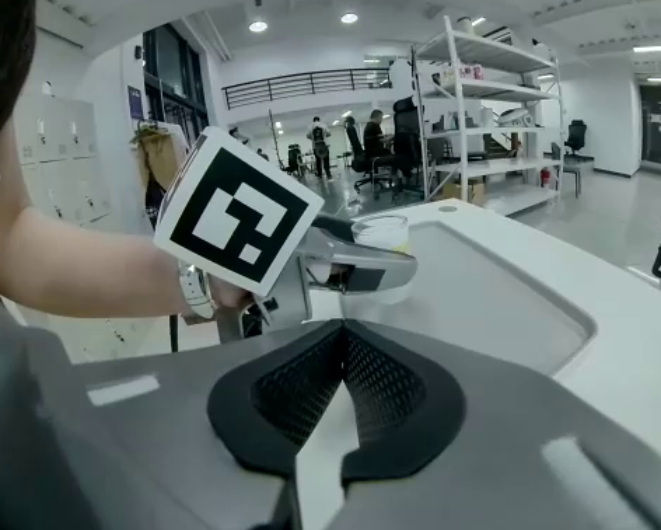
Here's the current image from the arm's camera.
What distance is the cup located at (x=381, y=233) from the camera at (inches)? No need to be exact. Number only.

8

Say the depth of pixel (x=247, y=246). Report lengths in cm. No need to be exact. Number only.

10

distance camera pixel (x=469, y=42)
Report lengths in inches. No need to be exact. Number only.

35

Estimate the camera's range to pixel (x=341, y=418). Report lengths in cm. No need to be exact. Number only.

18

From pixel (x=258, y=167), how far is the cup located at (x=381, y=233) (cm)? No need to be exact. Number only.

13

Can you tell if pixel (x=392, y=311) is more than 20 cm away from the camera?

Yes

